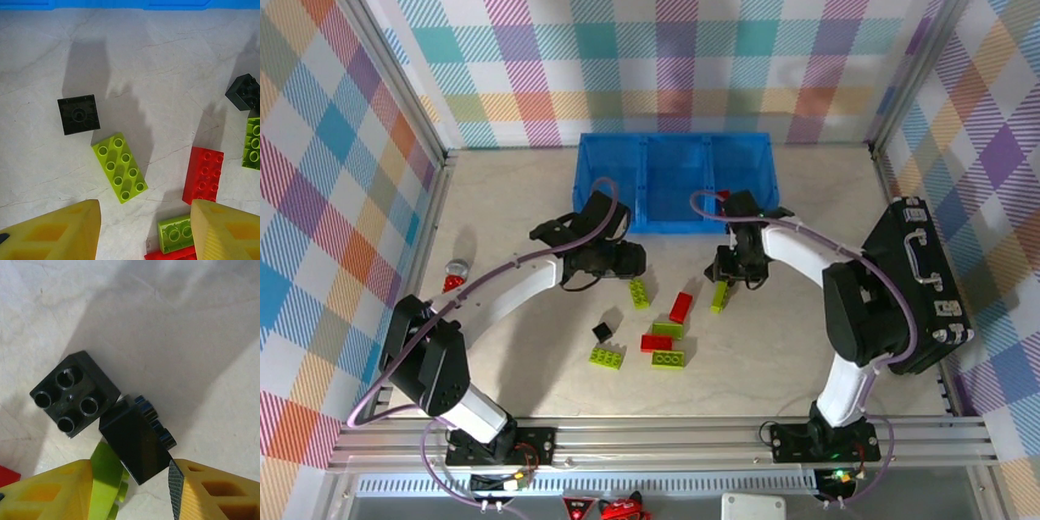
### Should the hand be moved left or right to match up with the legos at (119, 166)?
left

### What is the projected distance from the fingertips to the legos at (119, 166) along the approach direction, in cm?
10.0 cm

